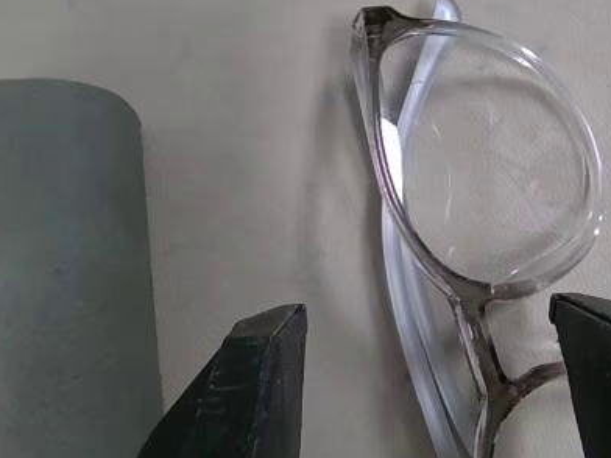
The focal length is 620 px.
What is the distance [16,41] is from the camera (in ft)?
0.525

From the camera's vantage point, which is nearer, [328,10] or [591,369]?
[591,369]

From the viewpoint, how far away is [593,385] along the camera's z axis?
84mm

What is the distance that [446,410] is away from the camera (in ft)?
0.388

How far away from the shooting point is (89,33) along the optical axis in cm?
15.7

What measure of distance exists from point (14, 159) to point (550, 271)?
109 mm

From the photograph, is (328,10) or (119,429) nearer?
(119,429)

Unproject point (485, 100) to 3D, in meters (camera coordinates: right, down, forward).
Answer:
(0.040, -0.029, 0.134)

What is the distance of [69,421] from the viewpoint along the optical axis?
0.107m

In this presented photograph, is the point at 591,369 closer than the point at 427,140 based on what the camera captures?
Yes

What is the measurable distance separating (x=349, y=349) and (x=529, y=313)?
0.125ft

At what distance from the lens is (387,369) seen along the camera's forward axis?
0.124 m

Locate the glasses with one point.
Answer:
[488, 211]

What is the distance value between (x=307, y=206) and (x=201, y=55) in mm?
46

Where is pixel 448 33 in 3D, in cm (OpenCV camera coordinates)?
(3.2, -4.4, 13.6)

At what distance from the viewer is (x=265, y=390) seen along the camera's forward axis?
0.241 feet

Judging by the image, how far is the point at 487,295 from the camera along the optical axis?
126 millimetres
